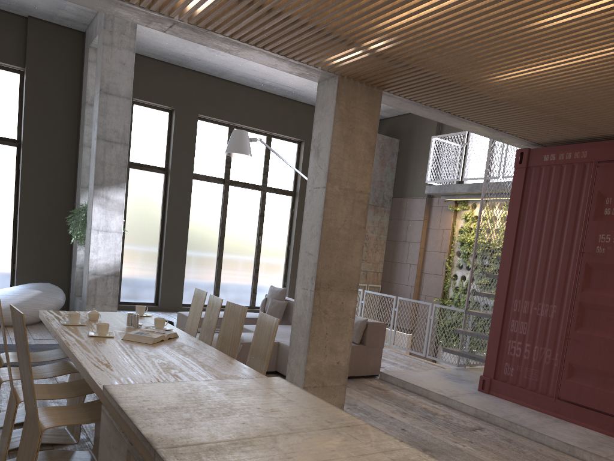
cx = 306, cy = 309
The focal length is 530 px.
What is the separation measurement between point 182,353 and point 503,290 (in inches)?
178

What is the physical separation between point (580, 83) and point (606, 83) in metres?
0.19

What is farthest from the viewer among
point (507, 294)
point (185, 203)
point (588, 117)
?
point (185, 203)

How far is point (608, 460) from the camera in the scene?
15.7 feet

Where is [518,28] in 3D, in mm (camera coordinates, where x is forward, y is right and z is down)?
(3455, 1389, -1846)

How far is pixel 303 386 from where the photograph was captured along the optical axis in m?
5.04

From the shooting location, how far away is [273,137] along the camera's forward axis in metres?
12.4

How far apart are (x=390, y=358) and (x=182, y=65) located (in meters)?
7.27

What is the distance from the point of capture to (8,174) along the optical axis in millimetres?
9504

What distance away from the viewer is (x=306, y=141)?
41.8 ft

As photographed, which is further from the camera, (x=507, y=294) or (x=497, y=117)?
(x=507, y=294)

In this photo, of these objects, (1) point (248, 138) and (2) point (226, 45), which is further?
(1) point (248, 138)

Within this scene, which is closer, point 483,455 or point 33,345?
point 483,455

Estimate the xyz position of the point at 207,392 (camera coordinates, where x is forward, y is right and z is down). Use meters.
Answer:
(2.66, -0.50, 0.42)

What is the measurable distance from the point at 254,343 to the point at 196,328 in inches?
50.0

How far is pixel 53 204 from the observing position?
9690mm

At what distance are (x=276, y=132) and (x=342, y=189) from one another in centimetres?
800

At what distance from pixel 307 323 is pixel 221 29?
8.39 feet

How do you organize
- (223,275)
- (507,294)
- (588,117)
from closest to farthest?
(588,117), (507,294), (223,275)

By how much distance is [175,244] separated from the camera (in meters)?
11.4

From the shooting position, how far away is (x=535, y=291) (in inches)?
248

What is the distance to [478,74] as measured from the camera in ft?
14.2

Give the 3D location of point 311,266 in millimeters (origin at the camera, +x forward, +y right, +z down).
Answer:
(4979, 43, -407)
